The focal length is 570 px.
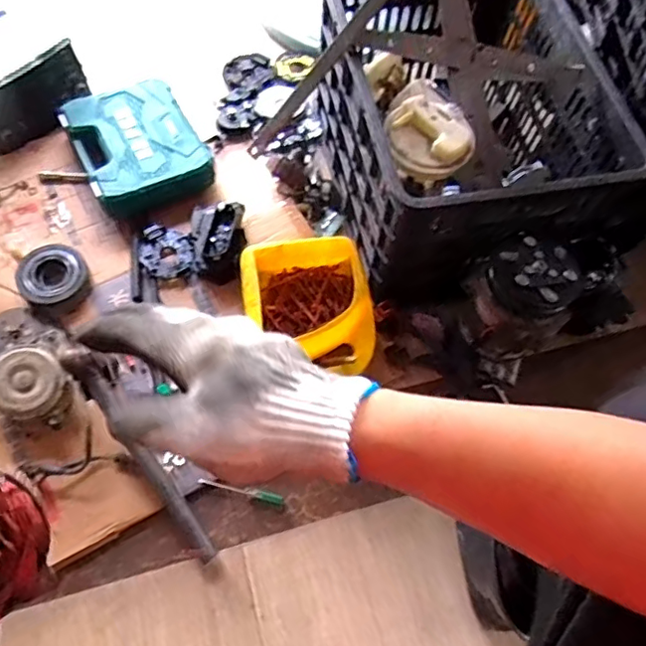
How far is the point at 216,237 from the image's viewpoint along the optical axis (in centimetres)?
86.5

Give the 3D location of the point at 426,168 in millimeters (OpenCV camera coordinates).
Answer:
(135, -202, 746)

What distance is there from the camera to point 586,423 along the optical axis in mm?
289

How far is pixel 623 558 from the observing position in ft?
0.877

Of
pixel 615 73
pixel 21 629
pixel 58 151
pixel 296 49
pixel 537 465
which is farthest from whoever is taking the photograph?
pixel 296 49

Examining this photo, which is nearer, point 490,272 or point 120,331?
point 120,331

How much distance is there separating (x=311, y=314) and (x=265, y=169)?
31.6cm

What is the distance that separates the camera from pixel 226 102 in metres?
1.038

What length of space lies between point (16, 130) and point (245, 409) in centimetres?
96.2

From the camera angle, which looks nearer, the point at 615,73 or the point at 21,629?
the point at 21,629

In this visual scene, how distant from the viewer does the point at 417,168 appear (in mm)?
748

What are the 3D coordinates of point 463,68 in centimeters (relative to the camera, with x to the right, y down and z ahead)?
(19.0, -34.4, 77.4)

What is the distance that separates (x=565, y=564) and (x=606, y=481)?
55 millimetres

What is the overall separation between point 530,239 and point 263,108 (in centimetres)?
57.5

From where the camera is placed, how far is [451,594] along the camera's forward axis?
2.448ft

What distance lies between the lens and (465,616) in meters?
0.738

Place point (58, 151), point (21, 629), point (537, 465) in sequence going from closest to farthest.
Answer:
1. point (537, 465)
2. point (21, 629)
3. point (58, 151)

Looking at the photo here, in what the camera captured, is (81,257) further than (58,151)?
No

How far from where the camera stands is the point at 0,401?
743 mm

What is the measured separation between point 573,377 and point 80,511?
87.7 cm

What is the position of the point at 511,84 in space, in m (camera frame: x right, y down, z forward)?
(0.316, -0.400, 0.964)

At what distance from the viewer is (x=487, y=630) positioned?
28.67 inches

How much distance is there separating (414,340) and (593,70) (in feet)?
1.464
